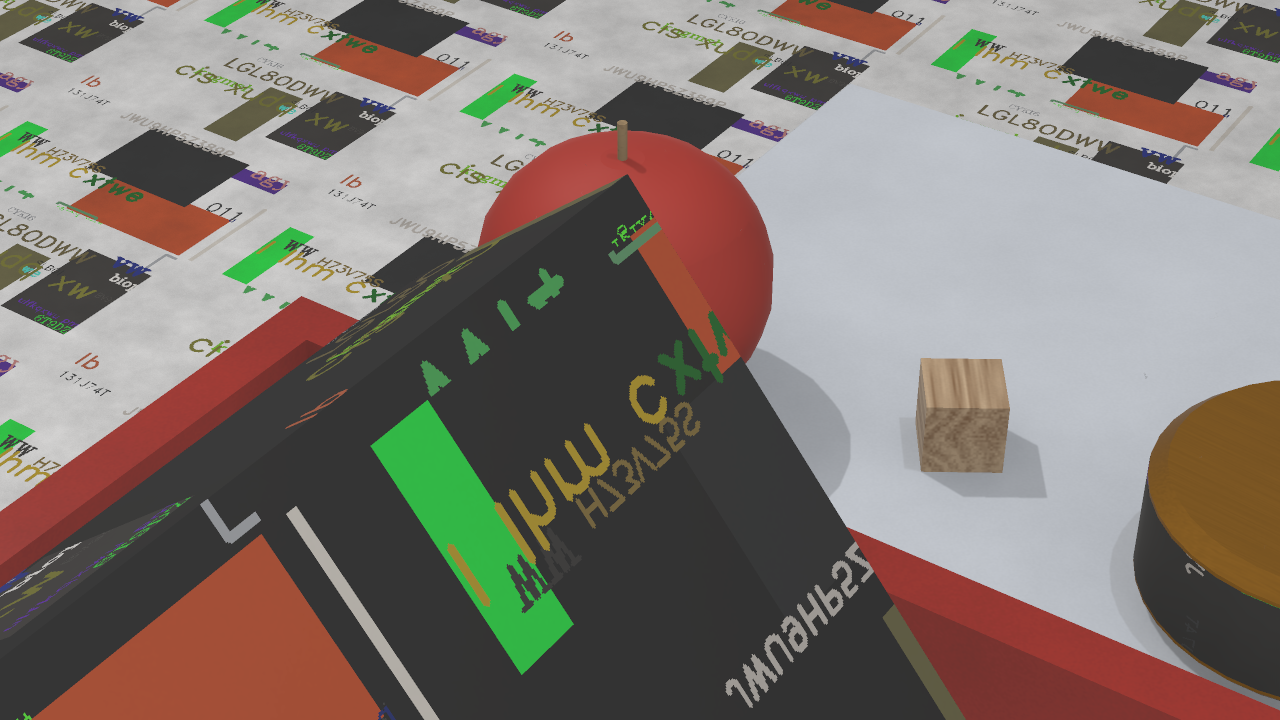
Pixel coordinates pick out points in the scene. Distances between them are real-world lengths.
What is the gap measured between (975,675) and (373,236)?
61.49 inches

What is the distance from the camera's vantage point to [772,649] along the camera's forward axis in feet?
1.034

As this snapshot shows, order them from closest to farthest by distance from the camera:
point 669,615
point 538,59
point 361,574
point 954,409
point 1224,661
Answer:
point 361,574, point 669,615, point 1224,661, point 954,409, point 538,59

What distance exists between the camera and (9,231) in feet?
6.413

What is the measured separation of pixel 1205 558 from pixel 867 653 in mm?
191

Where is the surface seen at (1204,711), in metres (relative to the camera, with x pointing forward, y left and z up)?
(0.398, -0.100, -0.062)

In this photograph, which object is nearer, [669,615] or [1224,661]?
[669,615]

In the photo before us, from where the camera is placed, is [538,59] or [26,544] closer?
[26,544]

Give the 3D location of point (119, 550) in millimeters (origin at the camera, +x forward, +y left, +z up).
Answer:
(266, 62, -23)

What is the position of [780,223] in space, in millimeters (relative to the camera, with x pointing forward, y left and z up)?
(662, -41, 40)

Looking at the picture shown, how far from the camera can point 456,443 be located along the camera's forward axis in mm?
289

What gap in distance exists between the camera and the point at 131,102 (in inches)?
83.98

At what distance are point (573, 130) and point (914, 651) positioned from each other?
1775 mm

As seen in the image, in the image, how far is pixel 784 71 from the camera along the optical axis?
2175 mm

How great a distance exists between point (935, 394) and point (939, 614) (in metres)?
0.150

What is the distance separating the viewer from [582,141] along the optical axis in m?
0.567

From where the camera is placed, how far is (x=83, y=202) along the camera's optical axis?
1.992 meters

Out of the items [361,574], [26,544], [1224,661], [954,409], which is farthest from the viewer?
[954,409]

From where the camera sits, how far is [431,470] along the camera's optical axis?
0.935ft

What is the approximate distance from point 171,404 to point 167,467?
0.158 m

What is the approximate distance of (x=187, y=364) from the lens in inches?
70.77

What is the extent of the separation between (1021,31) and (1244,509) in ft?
5.867
